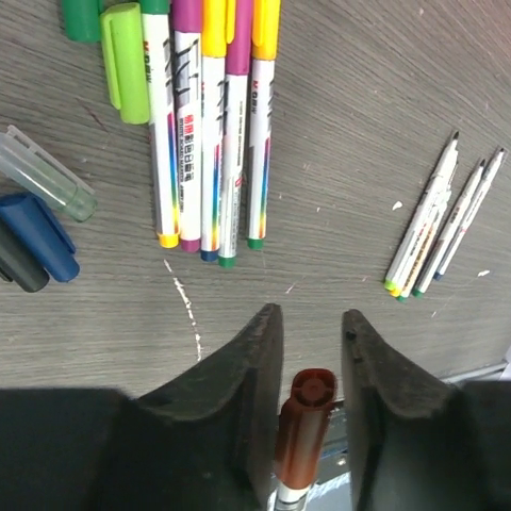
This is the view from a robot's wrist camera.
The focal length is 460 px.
> Between the yellow cap near 265,23 and the dark green cap near 77,34, which is further from where the shot was taken? Use a full sentence.
In terms of distance to the camera, between the dark green cap near 77,34 and the yellow cap near 265,23 the larger belongs to the yellow cap.
> Tell me how long the blue cap near 20,208 is, end to end. Use a full sentence.
At full length, the blue cap near 20,208 measures close to 1.5 inches.
> I'm curious how wide the blue cap near 20,208 is. Use a full sentence.
The span of the blue cap near 20,208 from edge to edge is 0.6 inches.
